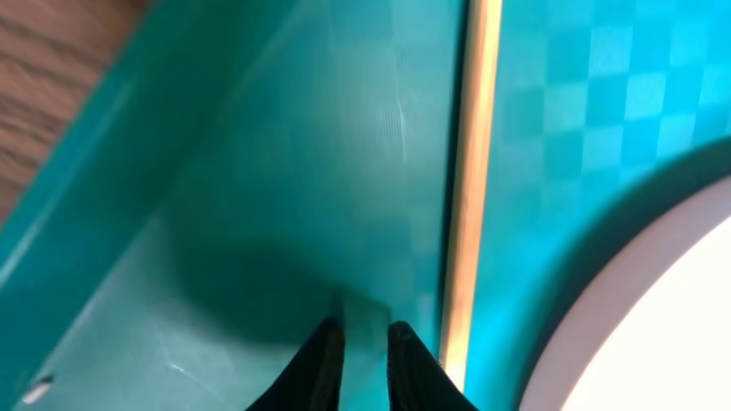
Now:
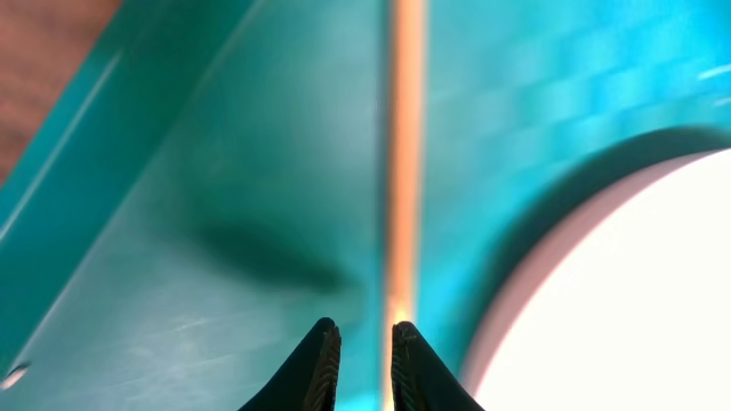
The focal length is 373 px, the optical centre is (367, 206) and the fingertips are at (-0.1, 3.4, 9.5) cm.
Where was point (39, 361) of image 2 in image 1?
[64, 377]
